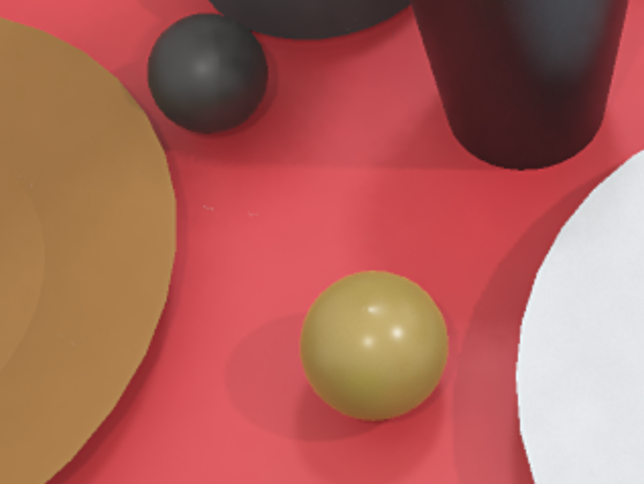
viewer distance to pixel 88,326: 17.2 in.
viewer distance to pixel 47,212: 18.5 in.
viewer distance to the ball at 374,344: 15.2 in.
